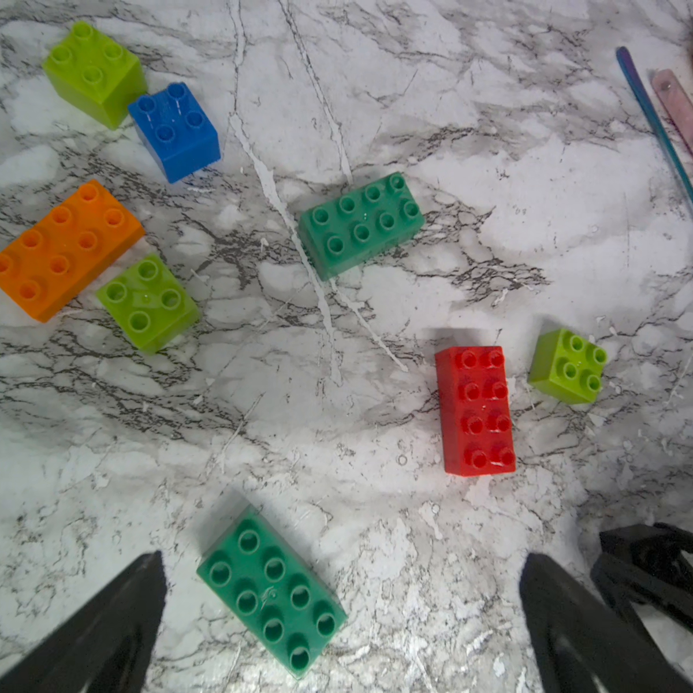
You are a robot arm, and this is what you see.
Report the longest visible dimension of the dark green brick at pixel (271, 590).
Answer:
6.3 cm
7 cm of clearance, enough for the blue brick at pixel (174, 133)?
Answer:
Yes
Please compute the straight-line distance between the dark green brick at pixel (271, 590) and the red brick at pixel (474, 411).
Answer:
12.4 cm
Determine the distance from the blue brick at pixel (174, 133) to the orange brick at pixel (63, 248).
Answer:
7.3 cm
Distance of the red brick at pixel (474, 411) from the lens?
Answer:
20.0 cm
i wonder if the red brick at pixel (474, 411) is wider than 4.8 cm
Answer:
No
